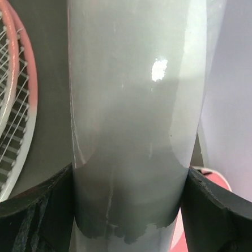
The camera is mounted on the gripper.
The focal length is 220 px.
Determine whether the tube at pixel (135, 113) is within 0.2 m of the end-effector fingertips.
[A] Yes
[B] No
[A]
